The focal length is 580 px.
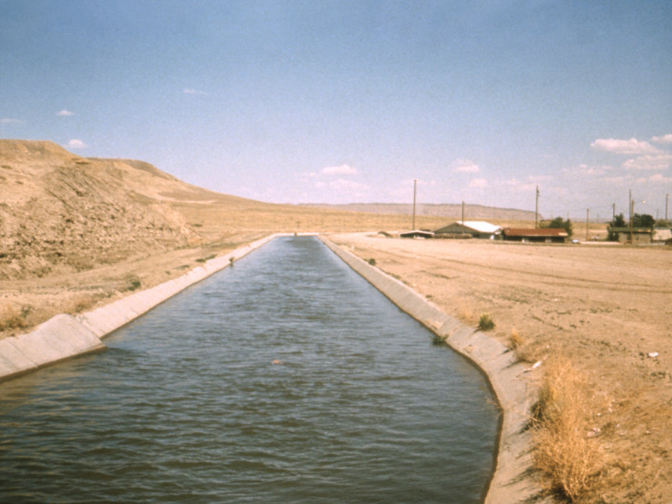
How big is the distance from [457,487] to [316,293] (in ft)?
65.6

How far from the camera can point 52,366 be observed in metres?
13.7

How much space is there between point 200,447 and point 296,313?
501 inches

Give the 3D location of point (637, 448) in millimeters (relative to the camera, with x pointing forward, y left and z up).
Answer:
(6913, -3598, -2344)

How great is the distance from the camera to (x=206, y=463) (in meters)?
8.09

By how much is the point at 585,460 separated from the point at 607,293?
20171 mm

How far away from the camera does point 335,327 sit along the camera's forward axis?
1881cm

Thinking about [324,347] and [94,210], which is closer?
[324,347]

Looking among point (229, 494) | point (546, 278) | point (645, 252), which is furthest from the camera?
point (645, 252)

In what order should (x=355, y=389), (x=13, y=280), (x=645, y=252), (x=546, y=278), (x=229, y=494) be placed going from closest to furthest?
(x=229, y=494) < (x=355, y=389) < (x=13, y=280) < (x=546, y=278) < (x=645, y=252)

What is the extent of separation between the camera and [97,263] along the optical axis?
3438 cm

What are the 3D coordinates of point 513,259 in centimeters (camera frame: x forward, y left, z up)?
(4960, -1524, -68)

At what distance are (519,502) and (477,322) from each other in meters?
10.8

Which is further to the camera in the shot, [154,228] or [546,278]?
[154,228]

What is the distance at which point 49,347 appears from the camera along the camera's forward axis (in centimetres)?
1421

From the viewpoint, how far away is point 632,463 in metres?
6.54

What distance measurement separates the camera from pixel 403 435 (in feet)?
30.7

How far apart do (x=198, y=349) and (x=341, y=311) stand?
790 centimetres

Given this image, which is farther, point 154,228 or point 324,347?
point 154,228

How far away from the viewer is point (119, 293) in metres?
21.7

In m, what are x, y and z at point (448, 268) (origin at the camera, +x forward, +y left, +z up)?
(39.41, -7.66, -1.14)

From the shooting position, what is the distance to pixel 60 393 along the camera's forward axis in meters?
11.5

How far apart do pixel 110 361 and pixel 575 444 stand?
11.2m
